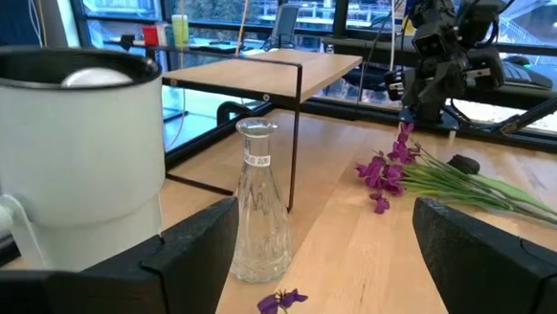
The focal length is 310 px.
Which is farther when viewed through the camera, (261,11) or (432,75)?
(261,11)

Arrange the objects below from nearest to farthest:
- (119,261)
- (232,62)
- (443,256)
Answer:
1. (119,261)
2. (443,256)
3. (232,62)

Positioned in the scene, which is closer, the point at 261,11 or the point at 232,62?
the point at 232,62

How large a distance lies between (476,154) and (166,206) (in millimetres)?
553

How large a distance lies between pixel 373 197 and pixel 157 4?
4.044m

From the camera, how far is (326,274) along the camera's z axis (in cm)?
29.9

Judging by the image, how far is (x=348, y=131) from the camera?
66.2 cm

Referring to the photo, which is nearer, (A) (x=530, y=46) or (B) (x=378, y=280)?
(B) (x=378, y=280)

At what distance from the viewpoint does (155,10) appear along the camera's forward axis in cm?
369.4

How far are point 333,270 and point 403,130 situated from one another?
28.9 cm

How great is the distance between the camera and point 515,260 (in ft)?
0.199

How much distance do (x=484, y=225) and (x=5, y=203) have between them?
9.84 inches

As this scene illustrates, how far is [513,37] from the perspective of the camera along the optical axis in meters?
2.773

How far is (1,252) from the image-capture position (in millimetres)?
304

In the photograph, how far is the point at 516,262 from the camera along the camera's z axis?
61 mm

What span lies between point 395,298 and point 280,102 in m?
0.224

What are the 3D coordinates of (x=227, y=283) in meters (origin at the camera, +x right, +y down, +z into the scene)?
(-0.047, 0.116, 0.285)

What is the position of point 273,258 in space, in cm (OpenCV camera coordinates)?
(-0.5, 9.3, 28.3)

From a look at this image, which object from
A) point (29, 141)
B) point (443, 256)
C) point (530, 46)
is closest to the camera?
point (443, 256)

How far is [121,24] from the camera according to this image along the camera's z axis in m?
3.879

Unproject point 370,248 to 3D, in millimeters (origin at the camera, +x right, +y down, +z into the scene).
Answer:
(101, 100, 335)

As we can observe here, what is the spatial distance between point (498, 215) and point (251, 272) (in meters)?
0.334

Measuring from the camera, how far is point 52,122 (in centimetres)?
17.2
